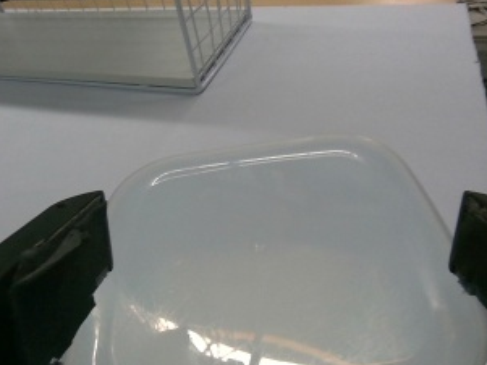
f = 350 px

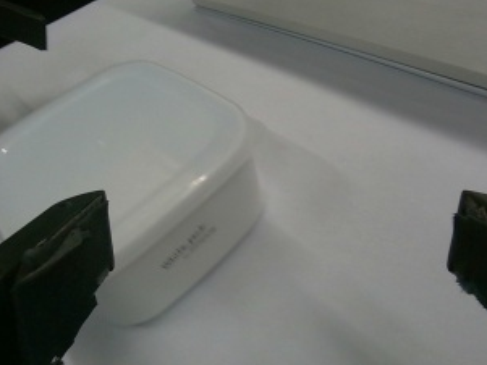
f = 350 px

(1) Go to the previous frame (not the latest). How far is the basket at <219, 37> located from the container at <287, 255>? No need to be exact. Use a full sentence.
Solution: The real-world distance between the basket at <219, 37> and the container at <287, 255> is approximately 11 inches.
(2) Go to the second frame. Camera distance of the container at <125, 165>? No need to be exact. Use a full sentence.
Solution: Along the camera's viewing axis, the container at <125, 165> is 7 inches out.
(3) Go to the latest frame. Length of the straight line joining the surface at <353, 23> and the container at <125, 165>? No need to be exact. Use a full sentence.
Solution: Taking depth into account, the surface at <353, 23> and the container at <125, 165> are 8 inches apart.
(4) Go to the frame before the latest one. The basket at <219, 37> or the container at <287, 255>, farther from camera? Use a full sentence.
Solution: Between the basket at <219, 37> and the container at <287, 255>, the greater distance from the camera belongs to the basket.
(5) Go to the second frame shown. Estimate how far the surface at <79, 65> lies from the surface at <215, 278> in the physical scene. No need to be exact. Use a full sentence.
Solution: Taking depth into account, the surface at <215, 278> and the surface at <79, 65> are 12 inches apart.
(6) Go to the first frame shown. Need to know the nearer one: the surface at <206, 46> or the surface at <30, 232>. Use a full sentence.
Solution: Looking at the surface at <206, 46> and the surface at <30, 232>, what sits nearer the lens is the surface at <30, 232>.
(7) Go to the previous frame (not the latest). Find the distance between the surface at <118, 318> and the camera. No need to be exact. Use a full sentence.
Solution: The surface at <118, 318> sits 7 inches from the camera.
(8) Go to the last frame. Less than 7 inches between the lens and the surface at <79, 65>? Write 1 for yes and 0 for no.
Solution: 0
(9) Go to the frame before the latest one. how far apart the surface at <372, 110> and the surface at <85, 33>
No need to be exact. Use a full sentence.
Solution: In the real scene, the surface at <372, 110> and the surface at <85, 33> are separated by 14 inches, point to point.
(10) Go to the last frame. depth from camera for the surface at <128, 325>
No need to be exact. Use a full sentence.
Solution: Measured from the camera, the surface at <128, 325> is 7 inches away.
